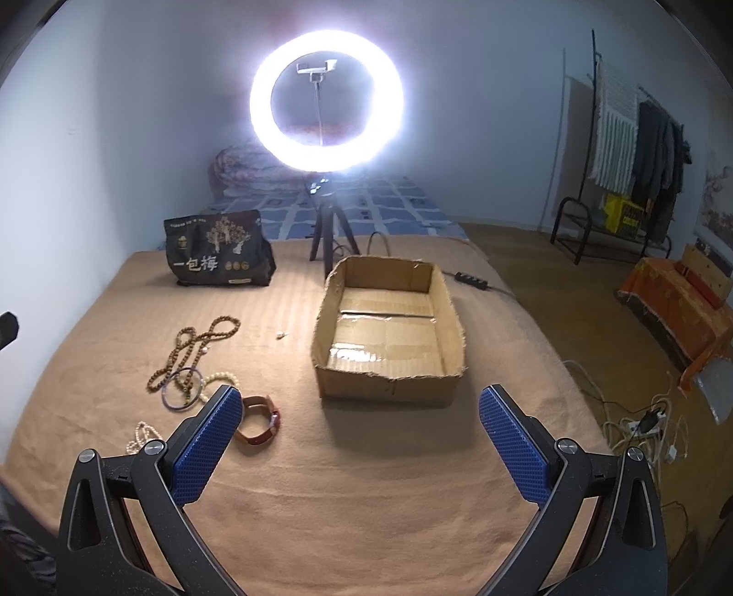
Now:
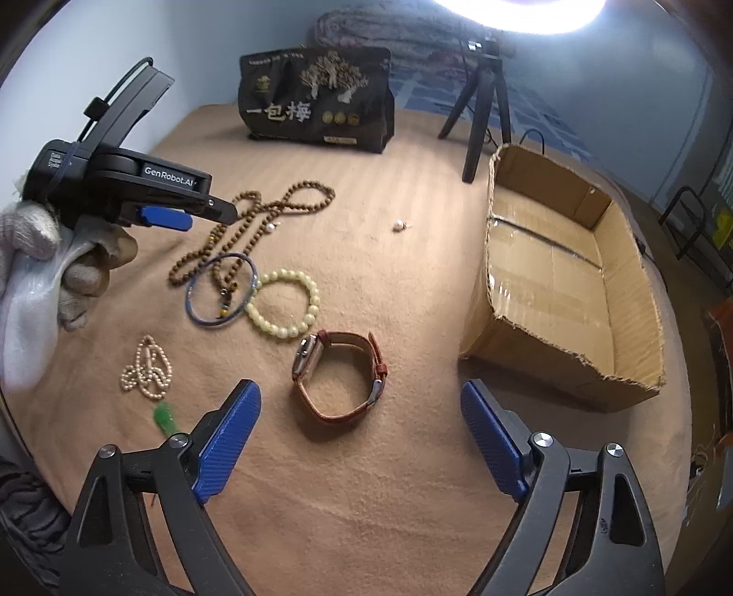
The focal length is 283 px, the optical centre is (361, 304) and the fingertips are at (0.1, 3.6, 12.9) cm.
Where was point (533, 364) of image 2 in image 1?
[353, 388]
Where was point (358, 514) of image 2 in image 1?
[280, 491]
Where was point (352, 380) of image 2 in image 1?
[263, 422]
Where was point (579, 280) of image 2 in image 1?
[411, 332]
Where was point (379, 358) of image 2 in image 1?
[273, 406]
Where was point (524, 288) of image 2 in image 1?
[361, 351]
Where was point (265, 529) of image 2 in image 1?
[229, 513]
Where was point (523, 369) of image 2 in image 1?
[352, 393]
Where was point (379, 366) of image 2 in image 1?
[273, 409]
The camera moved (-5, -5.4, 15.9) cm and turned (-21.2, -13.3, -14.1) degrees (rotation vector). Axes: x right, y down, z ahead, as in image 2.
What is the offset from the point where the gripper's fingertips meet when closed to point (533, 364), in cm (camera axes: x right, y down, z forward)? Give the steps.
Match in image 1: (353, 388)
Lens distortion: too large to triangulate
Estimated depth: about 14.3 cm
Right of the camera: about 10.3 cm
Down from the camera: about 3.6 cm
Offset = (right, down, depth) - fingertips = (10.3, 3.6, 14.3) - (0.1, 3.6, 12.9) = (10.2, 0.0, 1.4) cm
Is that point where the fingertips would close? no
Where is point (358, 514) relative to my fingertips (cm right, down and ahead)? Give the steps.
Match in image 1: (280, 491)
Lens distortion: large, but it mostly cancels out here
With the camera's turn undone = (280, 491) rotated by (21.2, 13.3, 14.1) degrees = (330, 349)
Parallax in y = 349 - 514 = -165 px
Pixels from centre = 349 - 304 = 45 px
Depth = (focal length * move down - pixels from centre * move ahead) / parallax = (283 * (-5.4) - 45 * 15.9) / (-165) = (-1528.2 - 715.5) / (-165) = -2243.7 / (-165) = 13.6 cm
Right of the camera: about -0.2 cm
Down from the camera: about 12.6 cm
Offset = (right, down, depth) - fingertips = (-0.2, 12.6, 13.6) - (0.1, 3.6, 12.9) = (-0.3, 9.0, 0.7) cm
Is that point where the fingertips would close? no
